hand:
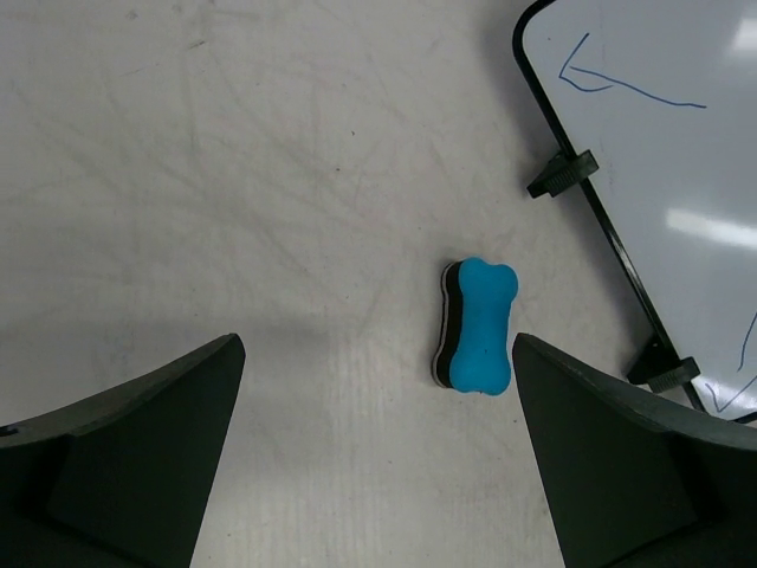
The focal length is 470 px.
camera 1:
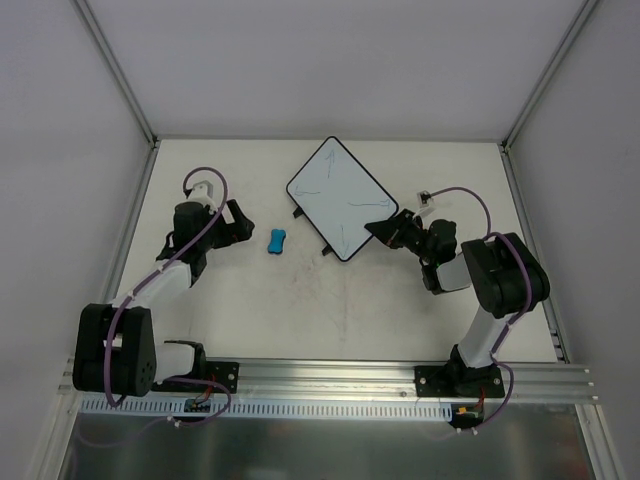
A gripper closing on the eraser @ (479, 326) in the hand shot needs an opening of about 4 cm.
